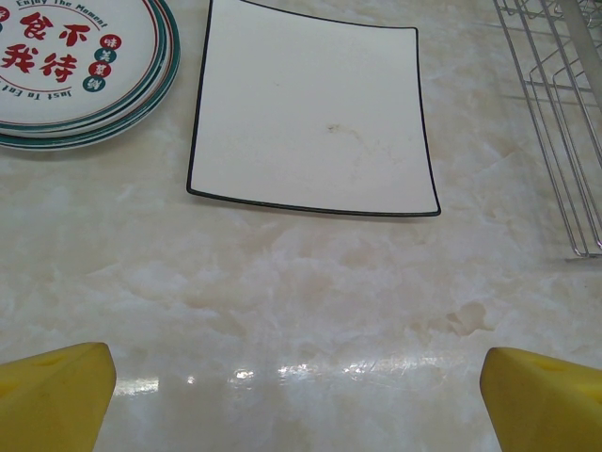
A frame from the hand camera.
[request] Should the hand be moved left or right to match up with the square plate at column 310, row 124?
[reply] right
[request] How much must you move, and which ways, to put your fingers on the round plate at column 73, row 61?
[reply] left by 18 centimeters, then up by 6 centimeters, then forward by 25 centimeters
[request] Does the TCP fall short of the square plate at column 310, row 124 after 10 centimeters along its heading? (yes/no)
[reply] yes
